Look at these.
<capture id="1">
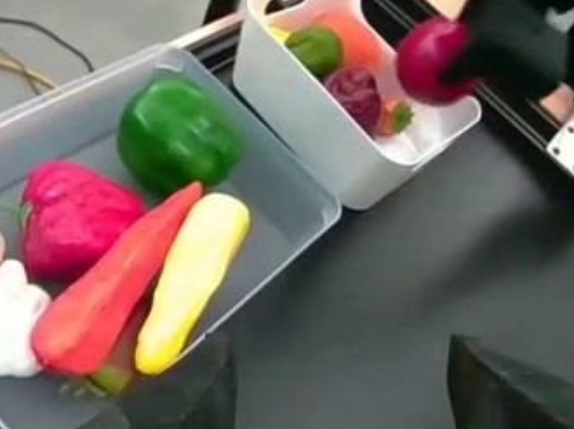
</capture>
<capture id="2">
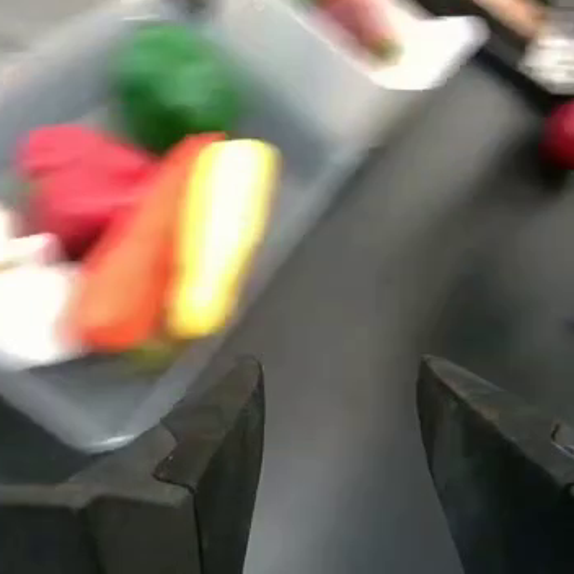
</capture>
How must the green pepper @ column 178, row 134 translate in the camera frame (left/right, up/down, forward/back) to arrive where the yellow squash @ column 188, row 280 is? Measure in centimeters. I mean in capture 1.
1.6 cm to the right, 9.7 cm down, 4.6 cm back

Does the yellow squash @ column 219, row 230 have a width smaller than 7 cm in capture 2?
Yes

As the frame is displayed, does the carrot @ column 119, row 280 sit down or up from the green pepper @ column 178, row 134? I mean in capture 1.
Down

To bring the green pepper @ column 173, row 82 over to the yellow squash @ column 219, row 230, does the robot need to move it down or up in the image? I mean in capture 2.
Down

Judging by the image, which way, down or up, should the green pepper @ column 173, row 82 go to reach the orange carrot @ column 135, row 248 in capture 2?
Down

